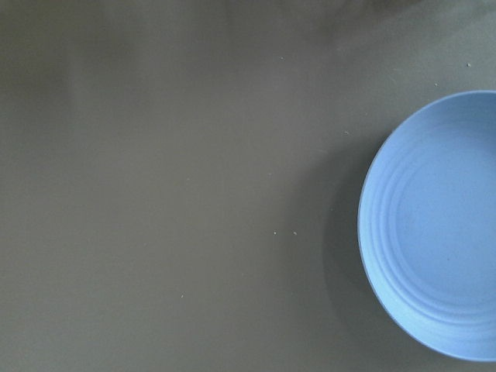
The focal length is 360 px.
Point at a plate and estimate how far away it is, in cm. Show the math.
Position in the image: (434, 233)
Edges: (426, 105), (426, 346)
Size in the image = 346 - 105 = 241 px
Actual size ≈ 20.0 cm
Depth = focal length · actual size / size in the image = 360 · 20.0 / 241 = 29.9 cm
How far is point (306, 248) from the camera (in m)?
0.32
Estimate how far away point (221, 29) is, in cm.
31.8
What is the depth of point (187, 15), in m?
0.32
